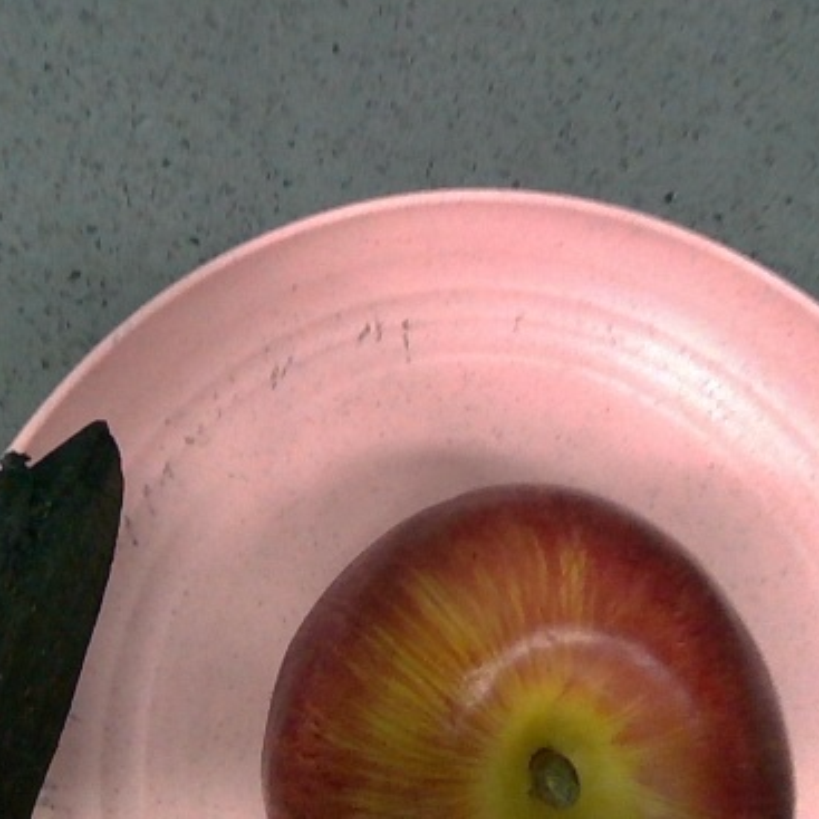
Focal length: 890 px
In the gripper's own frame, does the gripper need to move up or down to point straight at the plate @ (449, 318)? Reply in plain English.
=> Move the gripper down.
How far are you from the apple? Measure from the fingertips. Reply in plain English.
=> Roughly 3.5 cm.
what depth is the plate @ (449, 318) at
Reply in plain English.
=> It's about 20.6 cm away.
